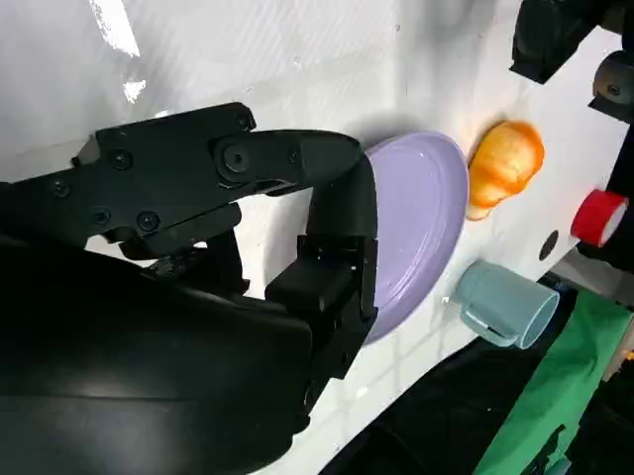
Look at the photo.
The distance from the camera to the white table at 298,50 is 8 in.
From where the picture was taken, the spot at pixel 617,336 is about 38 in away.
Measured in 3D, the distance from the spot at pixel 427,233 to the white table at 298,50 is 9 in.
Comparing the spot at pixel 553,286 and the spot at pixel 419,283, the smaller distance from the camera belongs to the spot at pixel 419,283.
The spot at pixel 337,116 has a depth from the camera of 10 in.
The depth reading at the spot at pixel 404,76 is 11 in.
